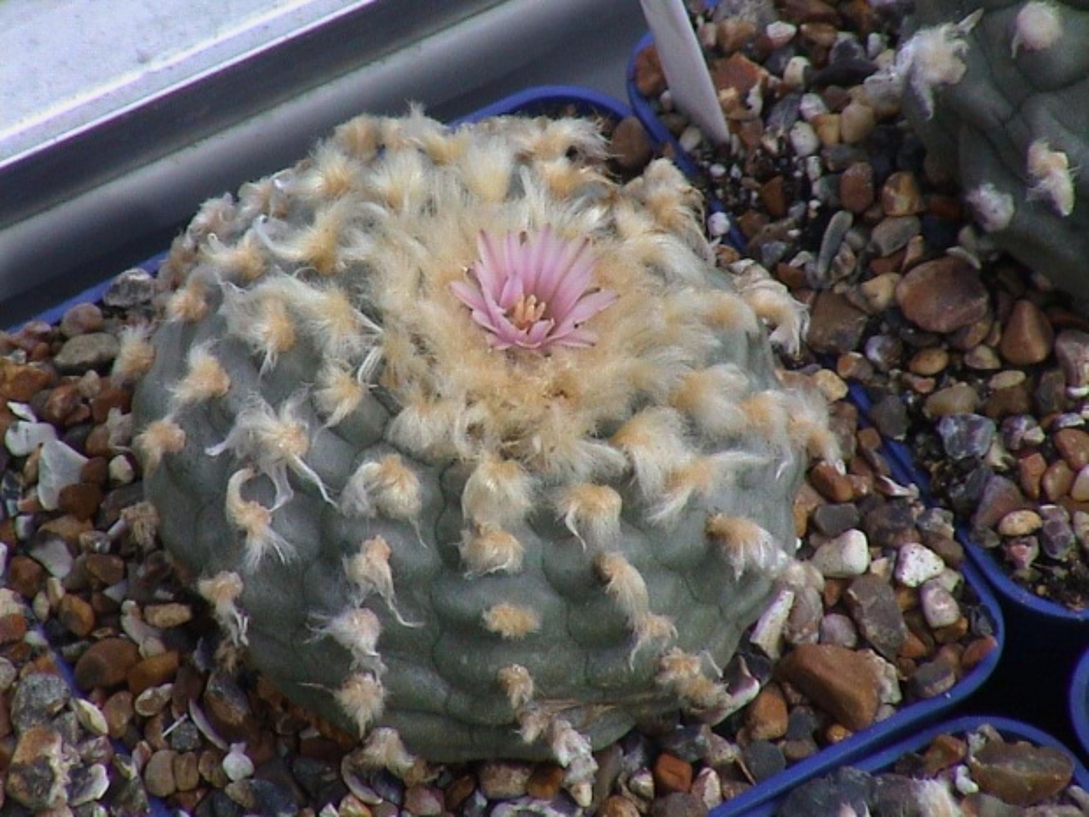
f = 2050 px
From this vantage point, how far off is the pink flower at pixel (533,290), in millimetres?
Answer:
249 mm
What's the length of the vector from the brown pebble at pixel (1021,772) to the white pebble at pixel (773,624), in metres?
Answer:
0.04 m
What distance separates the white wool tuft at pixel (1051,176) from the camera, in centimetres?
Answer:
28 cm
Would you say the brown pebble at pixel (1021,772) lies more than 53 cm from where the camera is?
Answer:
no
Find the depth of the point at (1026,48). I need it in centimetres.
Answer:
28 cm
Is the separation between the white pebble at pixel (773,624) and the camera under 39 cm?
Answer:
yes
